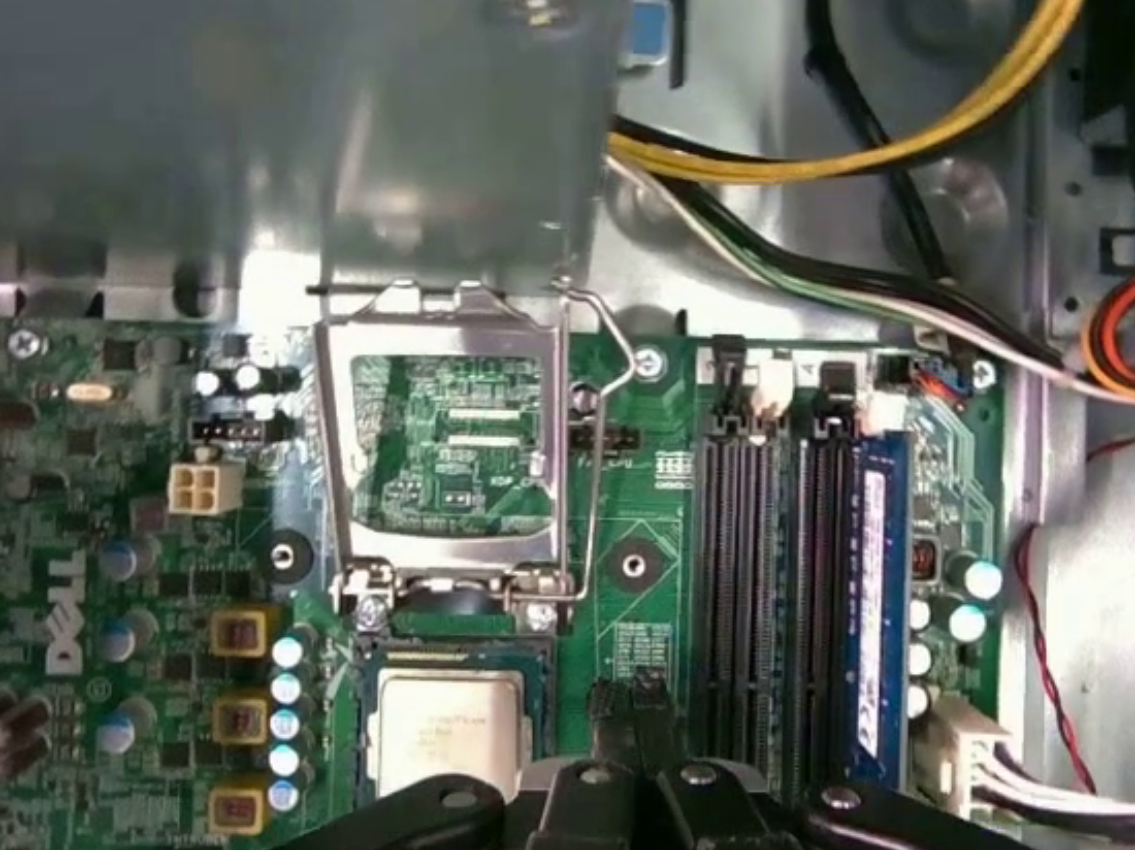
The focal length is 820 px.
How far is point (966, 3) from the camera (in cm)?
18.9
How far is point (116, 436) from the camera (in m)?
0.17
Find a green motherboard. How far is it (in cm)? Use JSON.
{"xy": [112, 572], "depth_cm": 16.5}
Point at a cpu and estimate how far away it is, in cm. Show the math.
Position in the image: (450, 735)
Opposite edges: (367, 728), (530, 734)
Size in the image = √((530 - 367)² + (734 - 728)²) = 163 px
Physical size ≈ 3.4 cm
Distance from the camera = focal length · physical size / size in the image = 820 · 3.4 / 163 = 17.1 cm
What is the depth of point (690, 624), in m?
0.18
